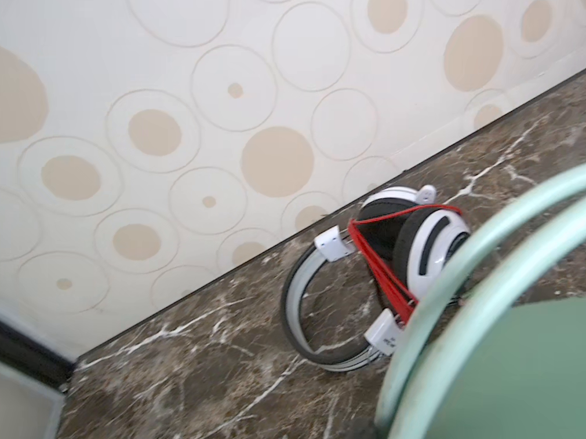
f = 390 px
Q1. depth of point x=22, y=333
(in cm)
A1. 65.8 centimetres

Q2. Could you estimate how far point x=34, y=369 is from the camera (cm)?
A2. 66.2 centimetres

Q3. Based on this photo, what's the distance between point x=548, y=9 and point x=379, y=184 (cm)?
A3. 36.3 centimetres

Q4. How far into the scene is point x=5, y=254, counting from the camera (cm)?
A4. 59.6 centimetres

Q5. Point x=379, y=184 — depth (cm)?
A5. 63.2 centimetres

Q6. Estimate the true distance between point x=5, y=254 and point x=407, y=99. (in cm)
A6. 56.7 centimetres

